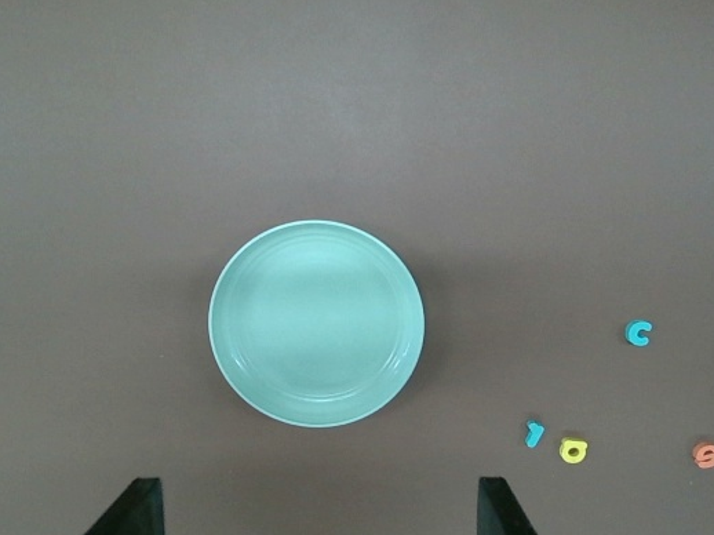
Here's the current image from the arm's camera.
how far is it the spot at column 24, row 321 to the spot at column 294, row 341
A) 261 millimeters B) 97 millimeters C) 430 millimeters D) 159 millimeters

A

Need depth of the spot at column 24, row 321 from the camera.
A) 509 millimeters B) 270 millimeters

A

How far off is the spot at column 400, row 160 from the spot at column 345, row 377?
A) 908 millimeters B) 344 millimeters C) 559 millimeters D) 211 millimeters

D

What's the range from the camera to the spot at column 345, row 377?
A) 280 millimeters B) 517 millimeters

B

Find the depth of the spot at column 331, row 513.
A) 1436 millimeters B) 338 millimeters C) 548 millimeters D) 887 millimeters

C

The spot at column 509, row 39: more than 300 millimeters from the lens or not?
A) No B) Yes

B

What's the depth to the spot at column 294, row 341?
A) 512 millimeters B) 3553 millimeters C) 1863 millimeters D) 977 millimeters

A

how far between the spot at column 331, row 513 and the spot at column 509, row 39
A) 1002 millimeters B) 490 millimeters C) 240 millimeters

B

